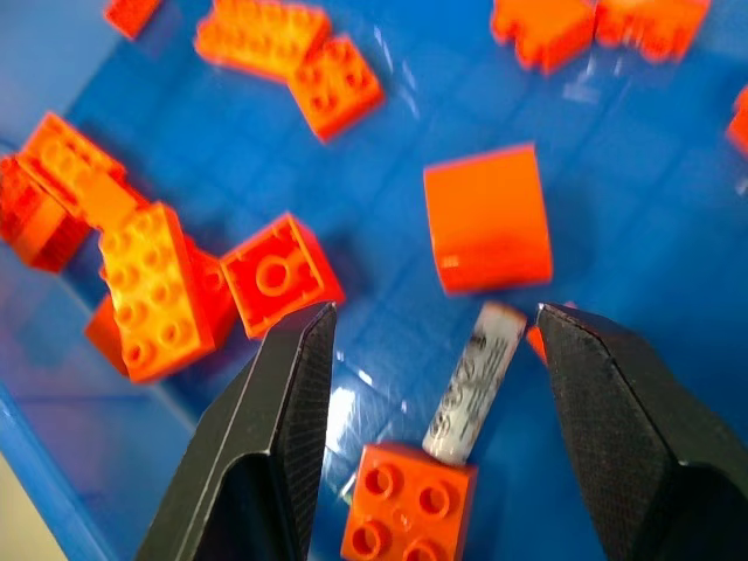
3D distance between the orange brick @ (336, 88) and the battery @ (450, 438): 13.8 cm
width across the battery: 1.4 cm
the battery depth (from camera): 13.1 cm
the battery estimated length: 4.8 cm
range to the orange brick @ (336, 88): 18.4 cm
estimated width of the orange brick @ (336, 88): 3.1 cm
